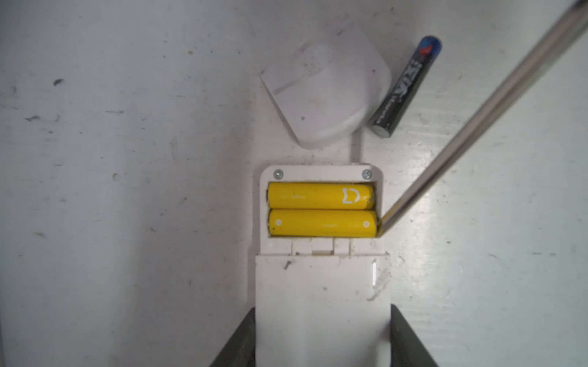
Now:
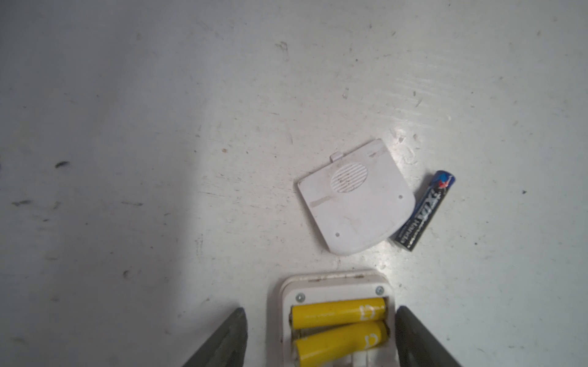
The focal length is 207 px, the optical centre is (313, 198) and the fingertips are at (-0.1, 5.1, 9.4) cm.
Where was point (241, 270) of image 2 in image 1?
[214, 169]
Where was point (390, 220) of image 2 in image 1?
[360, 98]
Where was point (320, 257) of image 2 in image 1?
[292, 152]
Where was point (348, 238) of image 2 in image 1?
[314, 120]
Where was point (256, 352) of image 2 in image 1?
[234, 250]
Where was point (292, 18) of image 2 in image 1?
out of view
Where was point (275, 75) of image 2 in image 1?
out of view
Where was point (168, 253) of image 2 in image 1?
[147, 156]
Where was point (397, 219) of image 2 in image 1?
[370, 95]
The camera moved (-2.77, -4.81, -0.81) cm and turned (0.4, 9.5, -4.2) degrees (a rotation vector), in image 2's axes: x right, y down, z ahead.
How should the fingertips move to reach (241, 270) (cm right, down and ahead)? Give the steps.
In image 1: (214, 169)
Lens distortion: small
Without the rotation = (214, 169) rotated by (-0.4, -9.5, 4.2) degrees = (171, 158)
Disparity in y = 158 - 270 = -112 px
Pixels from centre = 158 - 198 = -40 px
Depth = (focal length * move down - pixels from centre * move ahead) / disparity = (207 * (-4.81) - (-40) * (-0.81)) / (-112) = (-995.67 - 32.4) / (-112) = -1028.07 / (-112) = 9.2 cm
Right of the camera ≈ -3.3 cm
Down from the camera ≈ 3.0 cm
From the fingertips = (right, down, depth) - fingertips = (-3.3, 3.0, 9.2) - (-0.1, 5.1, 9.4) = (-3.2, -2.1, -0.2) cm
Between the fingers? no
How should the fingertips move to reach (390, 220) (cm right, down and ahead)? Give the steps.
In image 1: (360, 98)
Lens distortion: small
Without the rotation = (360, 98) rotated by (-0.4, -9.5, 4.2) degrees = (332, 105)
Disparity in y = 105 - 220 = -115 px
Pixels from centre = 105 - 198 = -93 px
Depth = (focal length * move down - pixels from centre * move ahead) / disparity = (207 * (-4.81) - (-93) * (-0.81)) / (-115) = (-995.67 - 75.33) / (-115) = -1071 / (-115) = 9.3 cm
Right of the camera = (x - centre x) * depth / focal length = (390 - 313) * 9.3 / 207 = 3.5 cm
Down from the camera = (y - centre y) * depth / focal length = (220 - 198) * 9.3 / 207 = 1.0 cm
From the fingertips = (right, down, depth) - fingertips = (3.5, 1.0, 9.3) - (-0.1, 5.1, 9.4) = (3.6, -4.1, -0.1) cm
Between the fingers? no
